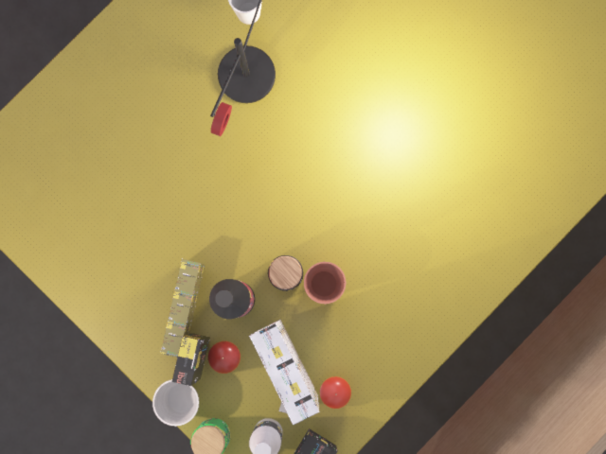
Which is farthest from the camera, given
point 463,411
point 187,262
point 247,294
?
point 463,411

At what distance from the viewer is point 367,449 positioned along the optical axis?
271.7 cm

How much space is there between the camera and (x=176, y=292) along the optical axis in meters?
1.85

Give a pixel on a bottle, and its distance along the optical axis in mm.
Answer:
(231, 299), 1628 mm

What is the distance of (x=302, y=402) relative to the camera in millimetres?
1613

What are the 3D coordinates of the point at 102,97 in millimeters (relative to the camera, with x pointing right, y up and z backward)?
(-425, 274, -1964)

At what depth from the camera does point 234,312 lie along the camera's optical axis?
1717mm

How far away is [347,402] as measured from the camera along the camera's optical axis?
1868 mm

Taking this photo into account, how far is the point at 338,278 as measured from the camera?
6.182ft

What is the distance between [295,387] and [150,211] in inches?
21.61

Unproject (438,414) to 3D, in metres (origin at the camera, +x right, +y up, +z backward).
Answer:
(0.400, -0.553, -2.724)

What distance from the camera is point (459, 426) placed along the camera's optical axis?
2.55 meters

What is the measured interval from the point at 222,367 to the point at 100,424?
1.01 m

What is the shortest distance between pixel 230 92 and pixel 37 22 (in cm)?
114.7

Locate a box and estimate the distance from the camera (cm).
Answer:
(286, 372), 161.7 cm

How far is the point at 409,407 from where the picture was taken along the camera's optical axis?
2726 millimetres

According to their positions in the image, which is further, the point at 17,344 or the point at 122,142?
the point at 17,344

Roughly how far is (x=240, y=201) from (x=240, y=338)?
0.28 m

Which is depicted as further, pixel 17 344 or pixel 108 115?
pixel 17 344
